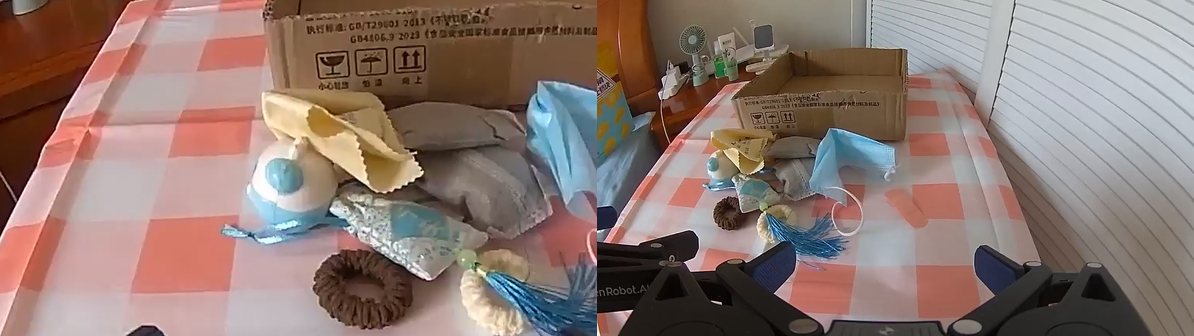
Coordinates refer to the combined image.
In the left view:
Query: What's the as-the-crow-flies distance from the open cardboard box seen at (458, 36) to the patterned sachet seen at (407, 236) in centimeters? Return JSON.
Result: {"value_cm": 14.7}
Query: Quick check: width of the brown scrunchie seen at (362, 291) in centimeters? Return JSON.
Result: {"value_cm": 4.9}
